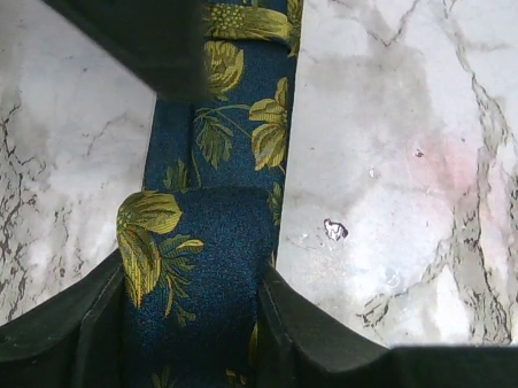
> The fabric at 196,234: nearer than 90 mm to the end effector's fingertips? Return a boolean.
True
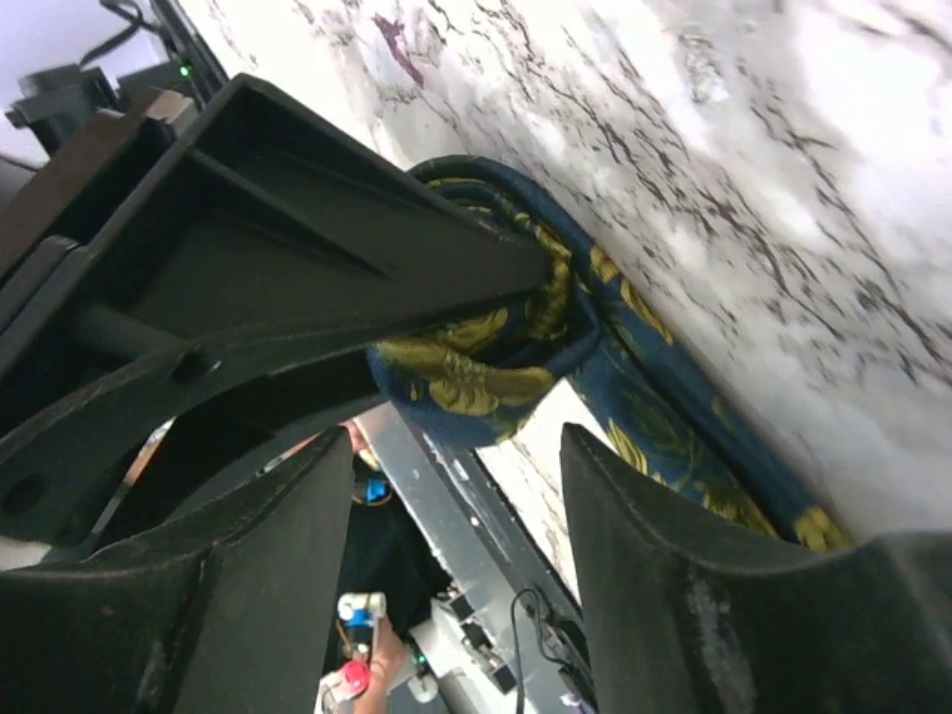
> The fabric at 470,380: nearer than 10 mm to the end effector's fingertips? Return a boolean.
False
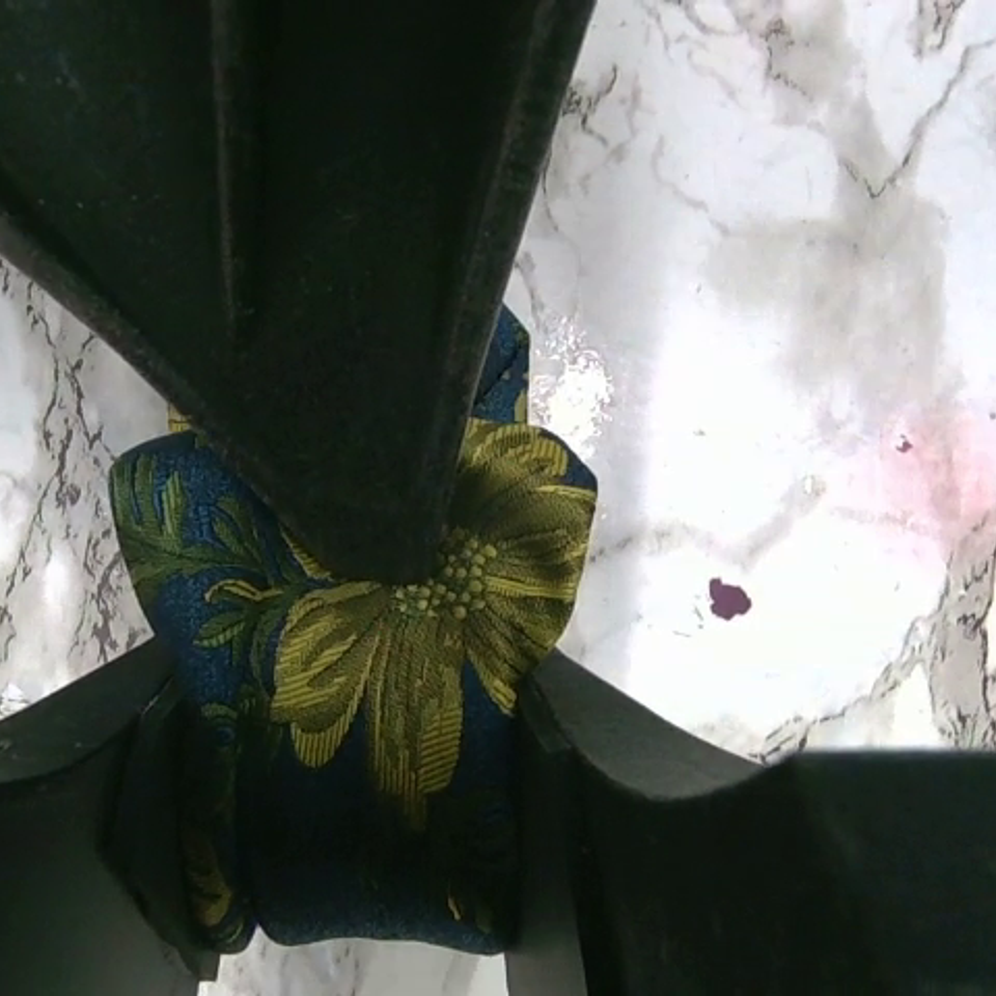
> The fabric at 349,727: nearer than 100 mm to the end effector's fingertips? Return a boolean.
True
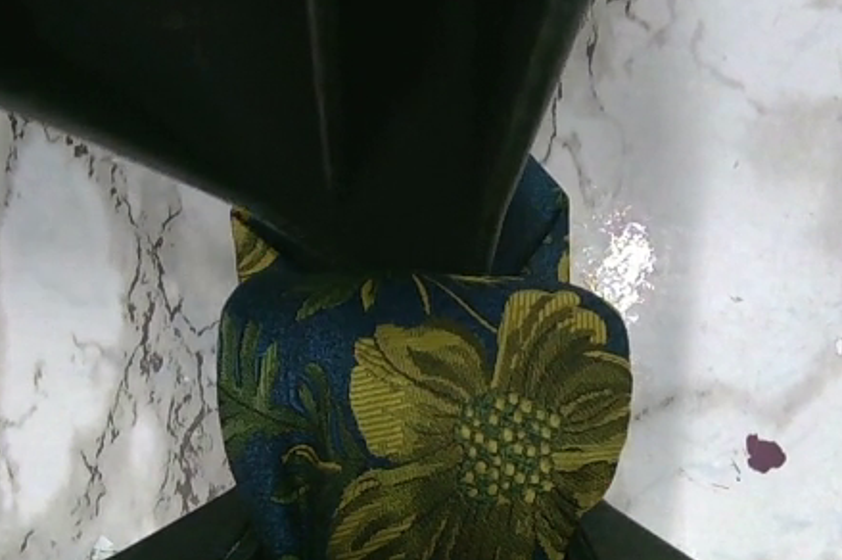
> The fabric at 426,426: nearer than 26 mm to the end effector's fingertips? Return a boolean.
False
